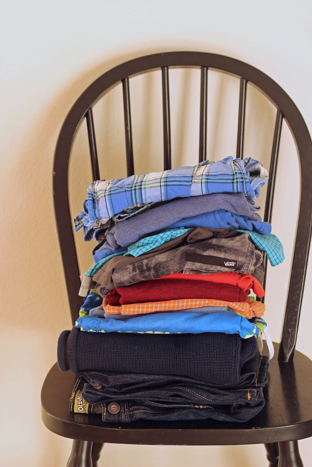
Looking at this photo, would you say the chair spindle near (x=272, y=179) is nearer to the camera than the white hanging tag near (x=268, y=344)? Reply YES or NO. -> NO.
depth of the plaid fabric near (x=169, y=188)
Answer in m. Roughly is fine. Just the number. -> 0.62
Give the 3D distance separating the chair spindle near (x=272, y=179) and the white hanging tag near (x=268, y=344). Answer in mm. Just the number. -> 289
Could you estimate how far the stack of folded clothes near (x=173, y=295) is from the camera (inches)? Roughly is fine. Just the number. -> 24
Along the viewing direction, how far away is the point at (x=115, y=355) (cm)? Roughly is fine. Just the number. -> 60
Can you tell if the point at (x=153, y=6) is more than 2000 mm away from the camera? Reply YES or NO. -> NO.
